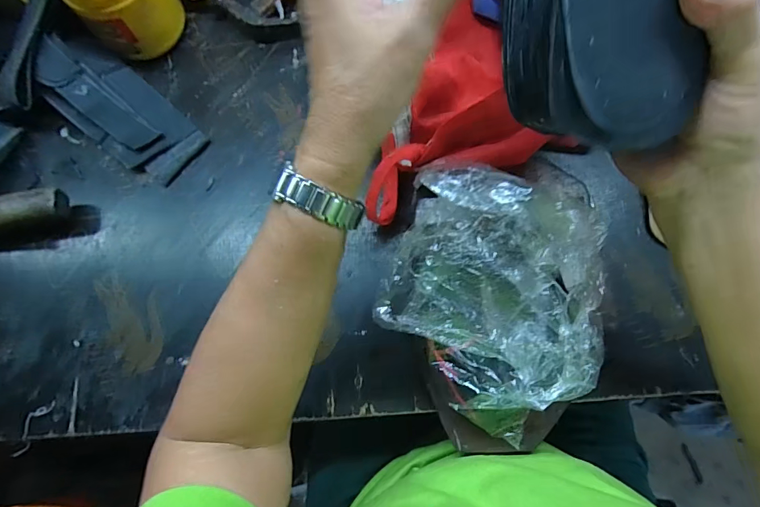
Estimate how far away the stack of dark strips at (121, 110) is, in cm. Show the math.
Edges: (40, 44), (184, 168)
True size ≈ 19.9 cm
Apparent size = √((184 - 40)² + (168 - 44)²) = 190 px
Focal length ≈ 410 px
Distance = focal length · true size / apparent size = 410 · 19.9 / 190 = 42.9 cm
